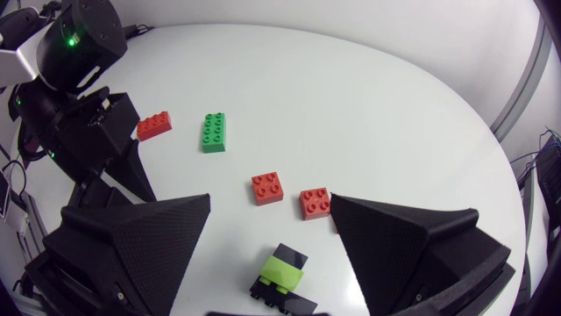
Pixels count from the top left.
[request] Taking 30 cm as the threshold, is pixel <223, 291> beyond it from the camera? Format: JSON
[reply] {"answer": false}
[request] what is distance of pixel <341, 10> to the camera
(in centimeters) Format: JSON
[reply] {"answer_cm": 52.0}
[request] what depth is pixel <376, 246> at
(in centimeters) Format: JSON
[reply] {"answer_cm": 6.4}
